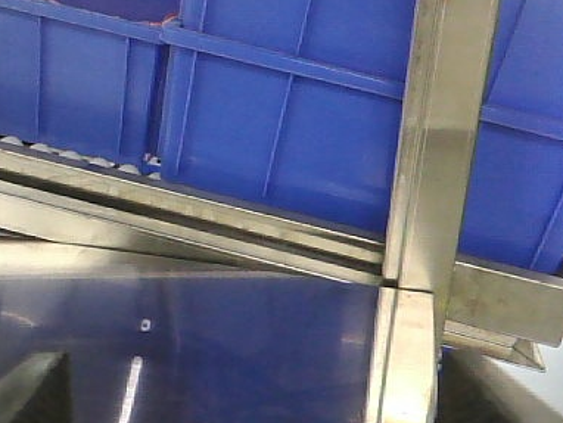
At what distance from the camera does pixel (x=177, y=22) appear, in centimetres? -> 75.5 cm
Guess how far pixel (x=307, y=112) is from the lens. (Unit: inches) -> 29.9 in
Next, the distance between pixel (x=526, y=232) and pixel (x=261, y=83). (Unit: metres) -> 0.317 m
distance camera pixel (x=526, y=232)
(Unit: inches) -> 30.6 in
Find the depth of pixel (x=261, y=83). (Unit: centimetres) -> 75.3 cm
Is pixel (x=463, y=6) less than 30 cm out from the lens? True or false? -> false
